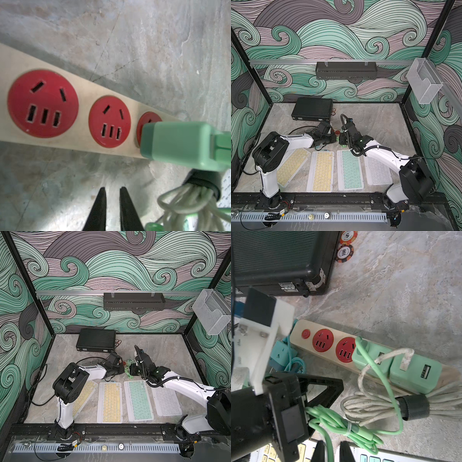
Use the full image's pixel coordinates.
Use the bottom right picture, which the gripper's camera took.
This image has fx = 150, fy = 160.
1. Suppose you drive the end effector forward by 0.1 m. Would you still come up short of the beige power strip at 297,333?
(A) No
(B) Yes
B
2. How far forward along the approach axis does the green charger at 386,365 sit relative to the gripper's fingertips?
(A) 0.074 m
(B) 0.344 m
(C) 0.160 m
A
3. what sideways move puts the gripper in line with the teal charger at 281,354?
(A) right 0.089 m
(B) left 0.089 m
B
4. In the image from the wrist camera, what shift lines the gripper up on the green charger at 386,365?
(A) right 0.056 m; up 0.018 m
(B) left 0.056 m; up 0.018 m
A
